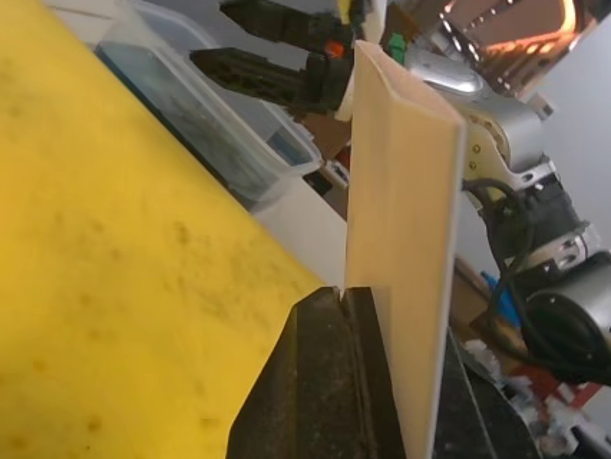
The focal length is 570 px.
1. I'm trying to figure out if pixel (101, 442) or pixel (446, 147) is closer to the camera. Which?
Pixel (446, 147) is closest.
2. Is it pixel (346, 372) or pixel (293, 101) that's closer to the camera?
Pixel (346, 372) is nearer the lens.
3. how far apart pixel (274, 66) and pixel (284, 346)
About 34.6cm, straight-line.
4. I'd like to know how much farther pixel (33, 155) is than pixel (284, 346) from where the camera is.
It's 22.0cm farther away.
